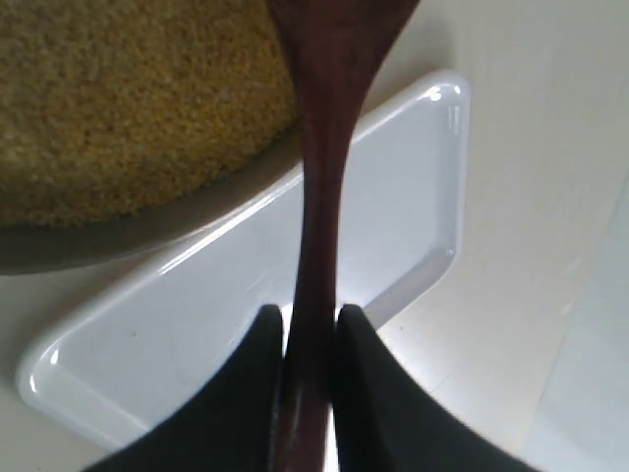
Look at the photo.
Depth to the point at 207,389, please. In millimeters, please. Roughly 79 millimeters
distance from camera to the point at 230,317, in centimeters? Roughly 27.1 centimeters
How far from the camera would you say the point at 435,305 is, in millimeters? Roughly 446 millimeters
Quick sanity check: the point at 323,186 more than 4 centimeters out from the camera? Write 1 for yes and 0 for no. 1
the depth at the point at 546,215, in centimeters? Roughly 48.6 centimeters
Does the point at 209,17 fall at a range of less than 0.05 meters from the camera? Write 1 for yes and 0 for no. 0
